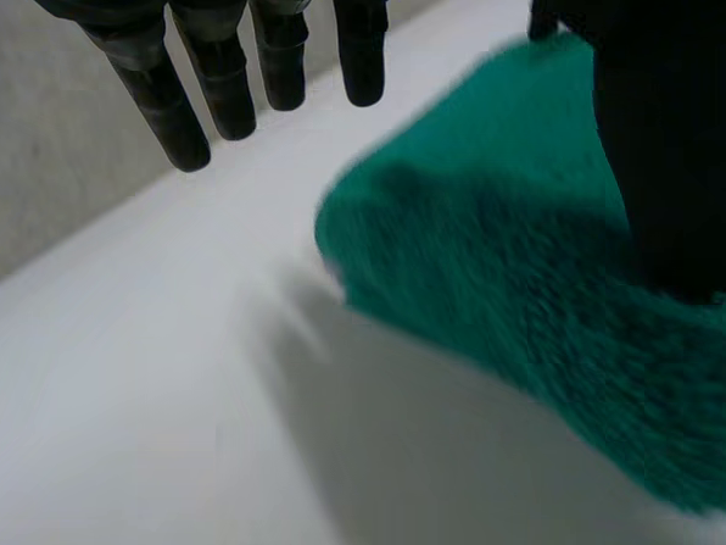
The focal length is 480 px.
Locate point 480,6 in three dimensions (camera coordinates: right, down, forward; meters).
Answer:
(0.139, -0.315, 0.557)

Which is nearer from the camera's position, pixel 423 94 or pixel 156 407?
pixel 156 407

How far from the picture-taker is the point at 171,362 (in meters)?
0.24

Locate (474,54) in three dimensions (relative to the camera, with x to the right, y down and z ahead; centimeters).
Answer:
(9.9, -19.3, 41.8)

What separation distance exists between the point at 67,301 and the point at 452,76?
1.213 ft

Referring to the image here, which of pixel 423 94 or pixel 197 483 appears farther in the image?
pixel 423 94

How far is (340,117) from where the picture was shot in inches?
17.71

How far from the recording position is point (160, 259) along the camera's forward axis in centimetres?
36.8

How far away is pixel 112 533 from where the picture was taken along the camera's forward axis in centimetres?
17.2

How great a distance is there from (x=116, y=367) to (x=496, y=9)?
50.4 centimetres

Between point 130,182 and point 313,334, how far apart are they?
50.9 centimetres

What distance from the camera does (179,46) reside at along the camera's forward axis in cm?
58.9

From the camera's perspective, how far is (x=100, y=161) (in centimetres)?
59.2

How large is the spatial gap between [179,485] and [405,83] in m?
0.38

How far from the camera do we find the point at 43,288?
0.46 metres

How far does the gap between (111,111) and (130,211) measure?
134 millimetres

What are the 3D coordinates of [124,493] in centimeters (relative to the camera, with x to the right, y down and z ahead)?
(-9.2, 8.5, 18.6)

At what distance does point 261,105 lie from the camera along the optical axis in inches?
25.67

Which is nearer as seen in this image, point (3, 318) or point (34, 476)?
point (34, 476)

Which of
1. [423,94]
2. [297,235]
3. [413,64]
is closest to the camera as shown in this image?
[297,235]

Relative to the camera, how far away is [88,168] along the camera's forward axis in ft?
1.93

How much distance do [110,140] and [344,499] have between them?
583mm

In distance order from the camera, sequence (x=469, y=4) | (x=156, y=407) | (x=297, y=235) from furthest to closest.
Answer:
(x=469, y=4)
(x=297, y=235)
(x=156, y=407)
